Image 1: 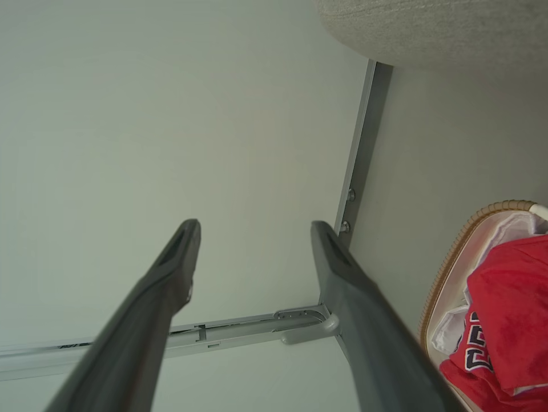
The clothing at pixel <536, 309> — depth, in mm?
284 mm
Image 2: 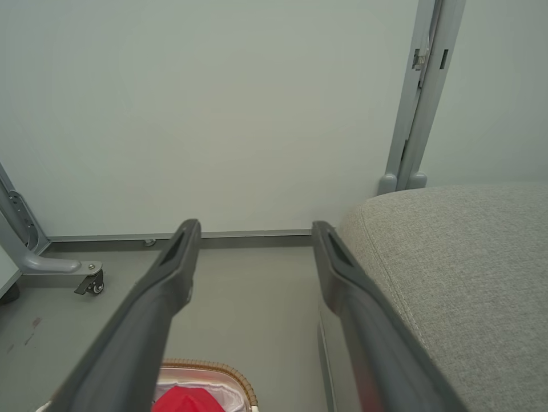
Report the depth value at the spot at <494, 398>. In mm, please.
198 mm
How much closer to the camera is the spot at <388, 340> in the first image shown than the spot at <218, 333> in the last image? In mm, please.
538 mm
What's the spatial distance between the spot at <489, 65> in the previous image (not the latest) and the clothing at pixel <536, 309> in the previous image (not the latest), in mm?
241 mm
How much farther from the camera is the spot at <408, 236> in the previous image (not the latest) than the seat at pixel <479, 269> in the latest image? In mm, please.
392 mm
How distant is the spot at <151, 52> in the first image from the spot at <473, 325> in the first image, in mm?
670 mm
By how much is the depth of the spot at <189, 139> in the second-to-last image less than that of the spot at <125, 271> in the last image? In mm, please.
145 mm
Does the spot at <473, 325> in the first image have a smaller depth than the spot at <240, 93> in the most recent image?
yes
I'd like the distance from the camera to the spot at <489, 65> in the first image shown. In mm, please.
192 mm
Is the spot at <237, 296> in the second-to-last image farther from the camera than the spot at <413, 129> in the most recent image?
yes
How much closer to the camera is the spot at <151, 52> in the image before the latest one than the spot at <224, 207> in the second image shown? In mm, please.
214 mm
